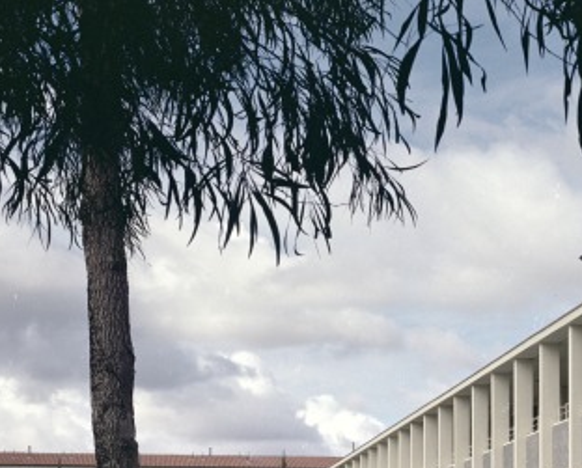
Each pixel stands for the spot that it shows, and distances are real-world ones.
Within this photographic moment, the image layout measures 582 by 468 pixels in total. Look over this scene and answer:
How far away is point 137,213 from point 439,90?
1.38 m

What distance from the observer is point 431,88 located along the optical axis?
6.66 m

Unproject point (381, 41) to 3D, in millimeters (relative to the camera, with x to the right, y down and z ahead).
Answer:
(376, -798, 6853)

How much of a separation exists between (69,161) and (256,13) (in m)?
1.00

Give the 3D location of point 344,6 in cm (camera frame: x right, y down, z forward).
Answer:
(22, -95, 688)

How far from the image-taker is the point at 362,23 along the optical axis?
6847 millimetres

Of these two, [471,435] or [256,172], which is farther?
[471,435]

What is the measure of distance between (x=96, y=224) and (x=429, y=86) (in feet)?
5.10

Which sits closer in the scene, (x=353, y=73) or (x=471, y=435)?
(x=353, y=73)

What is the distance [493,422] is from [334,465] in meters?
2.54

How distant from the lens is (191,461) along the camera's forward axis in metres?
8.98

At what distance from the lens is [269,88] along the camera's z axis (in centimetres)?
697

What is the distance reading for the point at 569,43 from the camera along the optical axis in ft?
21.2

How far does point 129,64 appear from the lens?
6.73 meters

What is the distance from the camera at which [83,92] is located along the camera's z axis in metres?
6.77

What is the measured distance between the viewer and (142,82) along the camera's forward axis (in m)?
6.77

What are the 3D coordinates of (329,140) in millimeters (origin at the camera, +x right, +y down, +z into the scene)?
(160, -388, 6878)

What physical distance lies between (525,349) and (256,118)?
458 cm

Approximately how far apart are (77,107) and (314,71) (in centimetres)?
99

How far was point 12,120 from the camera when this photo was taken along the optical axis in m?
7.00
